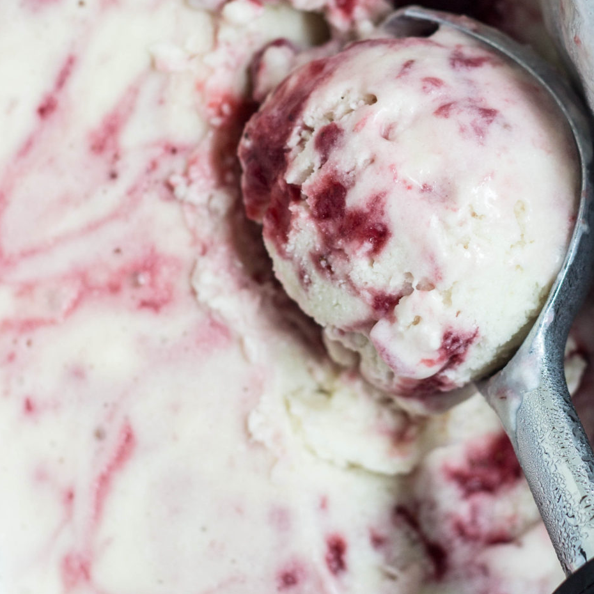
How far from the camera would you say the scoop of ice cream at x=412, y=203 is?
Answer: 242 millimeters
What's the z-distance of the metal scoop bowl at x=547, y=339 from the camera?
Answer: 251 millimeters
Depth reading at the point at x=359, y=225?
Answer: 245 millimeters
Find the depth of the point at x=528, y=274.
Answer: 249 millimeters
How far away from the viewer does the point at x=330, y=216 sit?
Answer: 248 millimeters
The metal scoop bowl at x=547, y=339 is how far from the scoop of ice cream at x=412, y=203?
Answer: 31 millimeters
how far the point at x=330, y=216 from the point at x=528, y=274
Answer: 32 millimeters
